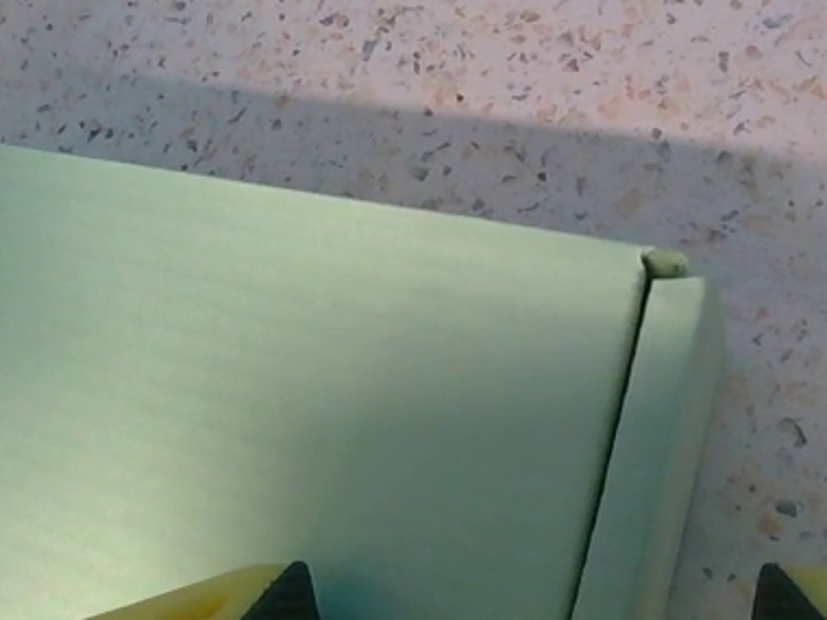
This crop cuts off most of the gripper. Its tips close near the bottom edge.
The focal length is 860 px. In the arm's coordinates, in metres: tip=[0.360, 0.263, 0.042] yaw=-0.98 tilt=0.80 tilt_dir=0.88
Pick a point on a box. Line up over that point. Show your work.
Box: at (114, 383)
Spot straight below the gripper: (533, 610)
Error right in the image ≈ -0.054 m
Error up in the image ≈ 0.028 m
Image right, in the arm's axes = (cos(yaw), sin(yaw)) = (cos(-0.98), sin(-0.98)) = (0.557, -0.830)
Image up, in the arm's axes = (-sin(yaw), cos(yaw)) = (0.830, 0.557)
Move = error right × image right + error up × image up = -0.054 × (0.557, -0.830) + 0.028 × (0.830, 0.557) = (-0.007, 0.060) m
Goal = tip + move = (0.360, 0.263) + (-0.007, 0.060) = (0.353, 0.323) m
Length of the move = √((-0.007)² + 0.060²) = 0.060 m
Lined up before moving (within 0.02 m)? 0.060 ≥ 0.02, so no
